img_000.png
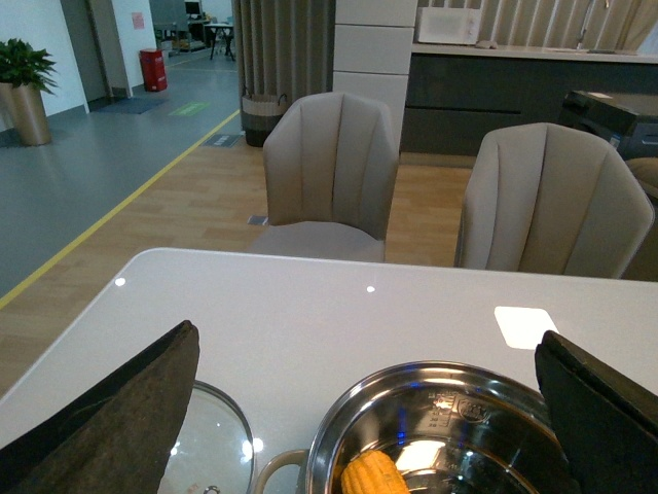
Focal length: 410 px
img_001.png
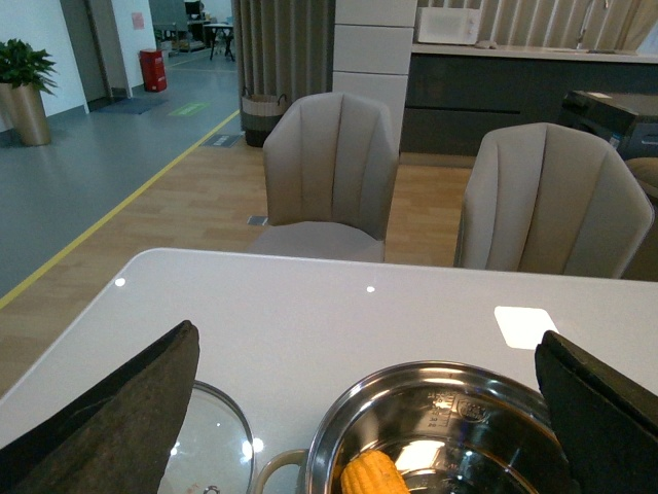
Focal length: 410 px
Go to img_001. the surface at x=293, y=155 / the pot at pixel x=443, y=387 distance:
121.7 centimeters.
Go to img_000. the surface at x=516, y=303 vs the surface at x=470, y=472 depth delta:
32.2 centimeters.
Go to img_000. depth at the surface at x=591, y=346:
62.0 centimeters.
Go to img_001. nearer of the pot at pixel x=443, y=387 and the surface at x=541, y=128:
The pot at pixel x=443, y=387.
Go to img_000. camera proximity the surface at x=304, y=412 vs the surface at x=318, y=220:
The surface at x=304, y=412.
